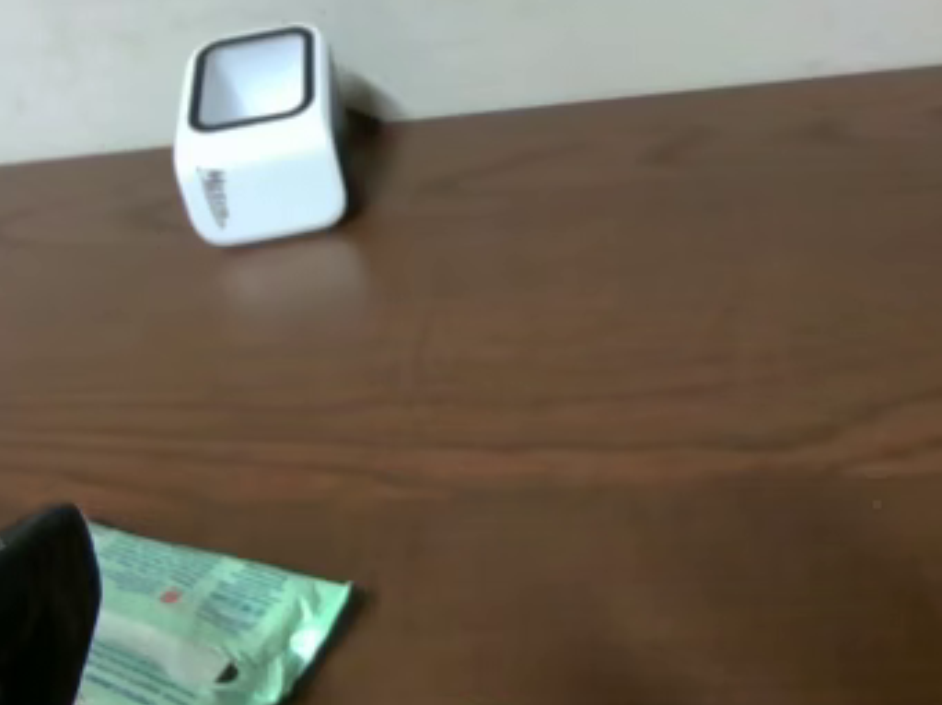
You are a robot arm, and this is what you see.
Q: What is the two-direction offset between the gripper axis and the packet @ 211,628?
A: That's 9.6 centimeters left and 13.5 centimeters down.
Q: After going 30 centimeters forward, am I still short of the packet @ 211,628?
A: no
Q: Does the TCP fall short of the white box-shaped barcode scanner after 81 centimeters along its heading?
A: no
Q: Tell me the sideways offset of the white box-shaped barcode scanner relative to the end effector.
A: 15.2 centimeters left or so.
